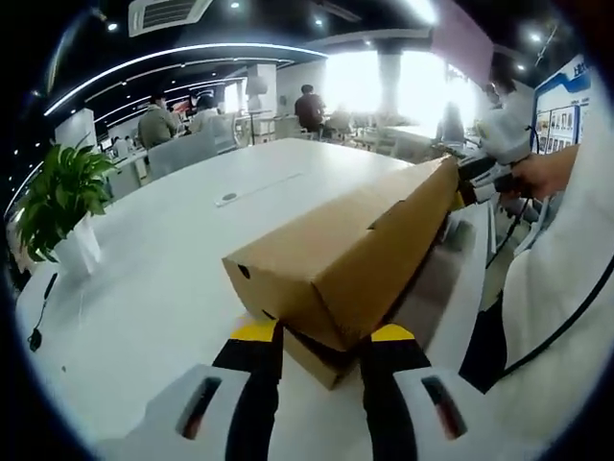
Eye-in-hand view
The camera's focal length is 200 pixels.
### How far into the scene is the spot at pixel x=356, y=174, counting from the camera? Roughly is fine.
64 cm.

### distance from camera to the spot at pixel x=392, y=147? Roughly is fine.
214 cm.

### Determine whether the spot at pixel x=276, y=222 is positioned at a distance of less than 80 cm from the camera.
Yes.

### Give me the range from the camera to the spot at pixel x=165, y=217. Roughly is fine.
44 cm.

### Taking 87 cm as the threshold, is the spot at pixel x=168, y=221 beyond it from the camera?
No.

